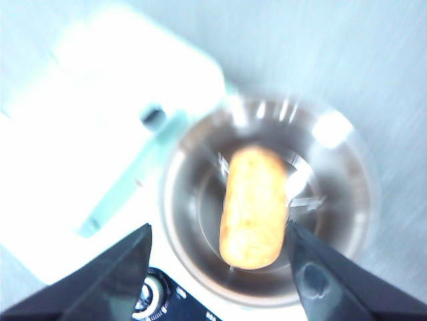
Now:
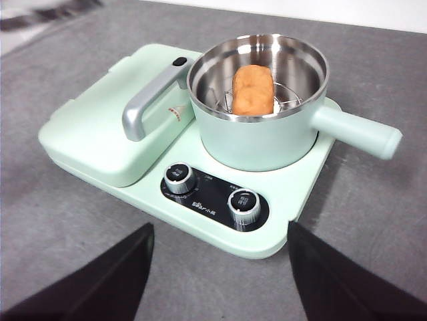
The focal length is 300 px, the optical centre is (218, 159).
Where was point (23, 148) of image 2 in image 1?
out of view
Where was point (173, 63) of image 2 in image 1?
[143, 120]
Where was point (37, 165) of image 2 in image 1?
out of view
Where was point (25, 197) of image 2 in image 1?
out of view
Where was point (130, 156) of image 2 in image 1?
[74, 263]
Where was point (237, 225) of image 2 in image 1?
out of view
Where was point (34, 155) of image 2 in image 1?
out of view
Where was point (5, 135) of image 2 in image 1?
out of view
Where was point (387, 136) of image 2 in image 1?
out of view
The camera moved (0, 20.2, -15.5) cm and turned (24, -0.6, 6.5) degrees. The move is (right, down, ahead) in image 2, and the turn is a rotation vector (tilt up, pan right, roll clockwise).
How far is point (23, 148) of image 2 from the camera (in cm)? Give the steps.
Match in image 1: out of view, so can't triangulate
Depth by eye ≈ 52.4 cm
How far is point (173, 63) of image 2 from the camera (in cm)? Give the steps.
Match in image 1: (143, 120)
Lens distortion: small
Corrected for the turn = (143, 120) rotated by (-24, 0.6, -6.5) degrees = (147, 257)
Parallax in y = 257 - 63 = 194 px
Pixels from centre = 257 - 159 = 98 px
Depth = (focal length · move down - pixels from centre · move ahead) / parallax = (300 · 20.2 - 98 · (-15.5)) / 194 = (6060 - (-1519)) / 194 = 7579 / 194 = 39.1 cm
